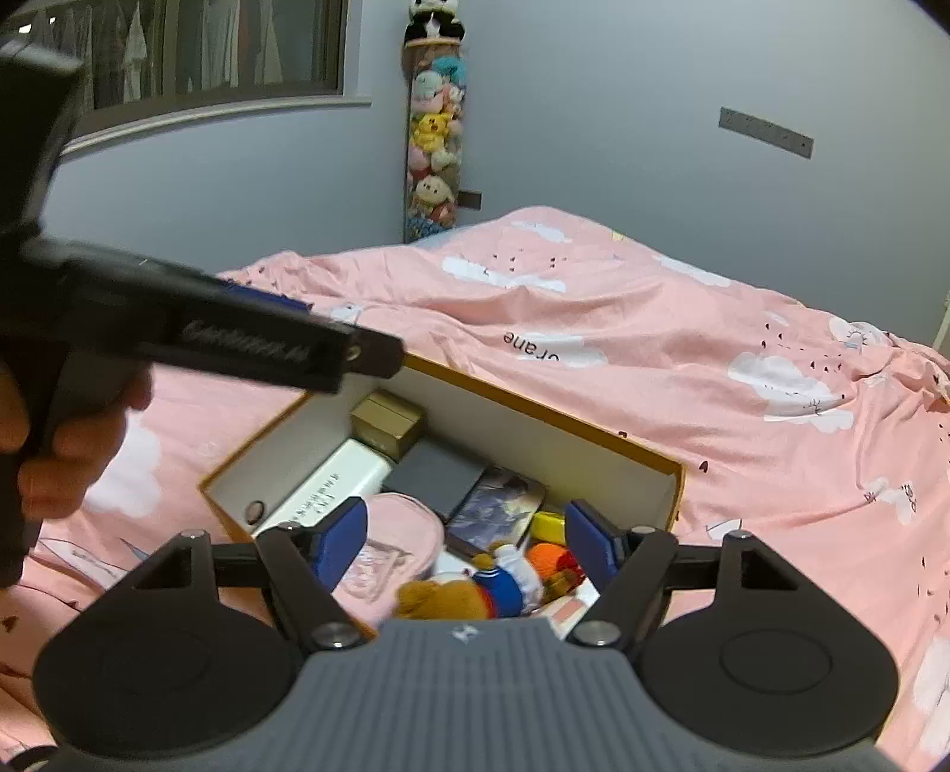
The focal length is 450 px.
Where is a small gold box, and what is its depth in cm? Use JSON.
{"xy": [387, 423], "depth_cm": 41.0}
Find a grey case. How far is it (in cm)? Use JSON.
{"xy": [437, 478], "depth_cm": 39.6}
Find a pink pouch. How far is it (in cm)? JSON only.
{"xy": [404, 542], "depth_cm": 32.2}
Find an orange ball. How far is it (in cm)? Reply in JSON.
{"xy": [548, 557], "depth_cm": 33.1}
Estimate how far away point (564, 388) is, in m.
0.517
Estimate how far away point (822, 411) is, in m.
0.532
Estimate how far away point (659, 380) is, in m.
0.525
